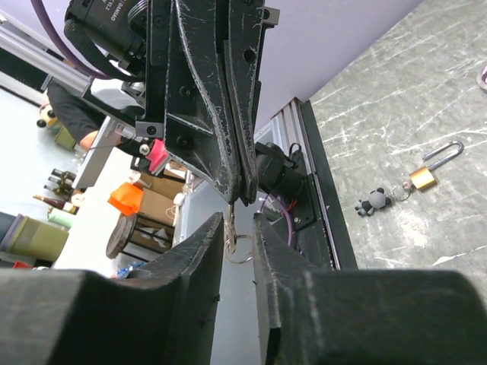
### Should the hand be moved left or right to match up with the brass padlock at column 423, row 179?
Right

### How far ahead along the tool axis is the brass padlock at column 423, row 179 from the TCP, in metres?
About 0.199 m

